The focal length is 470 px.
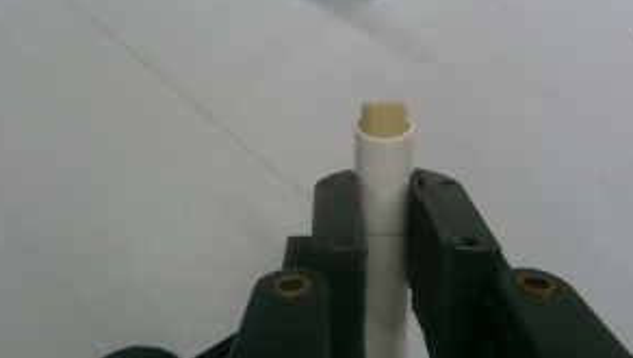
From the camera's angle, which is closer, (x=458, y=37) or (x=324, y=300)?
(x=324, y=300)

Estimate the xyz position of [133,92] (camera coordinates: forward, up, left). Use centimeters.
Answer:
(23.7, 4.3, 9.0)

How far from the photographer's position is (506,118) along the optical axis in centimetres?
20.7

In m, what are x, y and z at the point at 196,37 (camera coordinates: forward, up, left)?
(0.250, 0.074, 0.063)

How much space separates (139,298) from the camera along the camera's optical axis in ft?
0.618

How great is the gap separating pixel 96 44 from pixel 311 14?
0.115 meters

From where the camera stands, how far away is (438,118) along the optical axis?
0.693 feet

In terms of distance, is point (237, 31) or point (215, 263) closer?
point (215, 263)

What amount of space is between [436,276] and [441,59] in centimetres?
17.2

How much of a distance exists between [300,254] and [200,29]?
0.657ft

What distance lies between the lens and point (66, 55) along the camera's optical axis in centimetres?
25.4

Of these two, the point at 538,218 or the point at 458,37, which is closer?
the point at 538,218

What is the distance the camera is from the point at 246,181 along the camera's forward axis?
8.16 inches

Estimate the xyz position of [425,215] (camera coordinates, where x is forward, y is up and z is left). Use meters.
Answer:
(0.084, -0.007, -0.020)

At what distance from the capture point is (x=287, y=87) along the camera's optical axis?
22.8 cm

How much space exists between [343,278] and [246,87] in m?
0.171

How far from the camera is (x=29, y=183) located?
219 mm

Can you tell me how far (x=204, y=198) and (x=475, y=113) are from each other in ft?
0.413

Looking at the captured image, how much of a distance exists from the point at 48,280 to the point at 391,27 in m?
0.194

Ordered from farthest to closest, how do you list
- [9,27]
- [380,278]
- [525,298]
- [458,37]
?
[9,27] > [458,37] > [380,278] > [525,298]

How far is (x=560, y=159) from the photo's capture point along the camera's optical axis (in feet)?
0.640

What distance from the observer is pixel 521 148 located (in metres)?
0.200

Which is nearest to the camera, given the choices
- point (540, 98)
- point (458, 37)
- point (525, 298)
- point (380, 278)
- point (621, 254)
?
point (525, 298)
